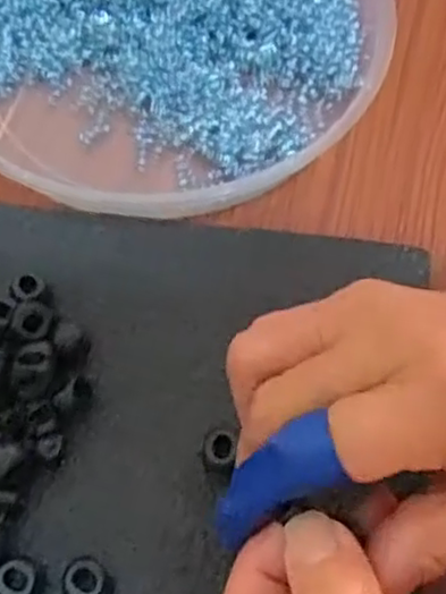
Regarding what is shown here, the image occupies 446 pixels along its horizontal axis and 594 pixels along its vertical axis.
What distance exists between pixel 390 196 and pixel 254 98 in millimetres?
85

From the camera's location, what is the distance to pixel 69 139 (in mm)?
380

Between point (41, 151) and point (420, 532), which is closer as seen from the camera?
point (420, 532)

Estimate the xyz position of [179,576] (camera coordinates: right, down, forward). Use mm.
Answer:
(-16, 104, 279)

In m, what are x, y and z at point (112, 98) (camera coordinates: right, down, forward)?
(-0.057, -0.103, 0.389)

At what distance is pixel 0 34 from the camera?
402 millimetres

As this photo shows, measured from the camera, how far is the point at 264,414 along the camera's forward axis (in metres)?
0.222

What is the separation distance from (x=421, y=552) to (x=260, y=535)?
0.047 meters

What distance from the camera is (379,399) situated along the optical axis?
196 mm

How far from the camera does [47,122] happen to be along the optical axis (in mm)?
383

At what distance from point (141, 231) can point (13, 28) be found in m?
0.145

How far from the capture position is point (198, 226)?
35.0 cm

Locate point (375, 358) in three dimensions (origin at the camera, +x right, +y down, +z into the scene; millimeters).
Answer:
(42, 17, 205)

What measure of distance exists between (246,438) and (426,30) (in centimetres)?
27.9

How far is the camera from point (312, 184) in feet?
1.187

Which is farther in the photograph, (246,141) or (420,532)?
(246,141)

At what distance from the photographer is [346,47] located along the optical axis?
1.262ft

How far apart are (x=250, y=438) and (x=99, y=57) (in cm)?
25.0

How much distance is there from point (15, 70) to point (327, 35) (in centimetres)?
16.4

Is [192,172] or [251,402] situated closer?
[251,402]

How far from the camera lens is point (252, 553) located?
21.9cm
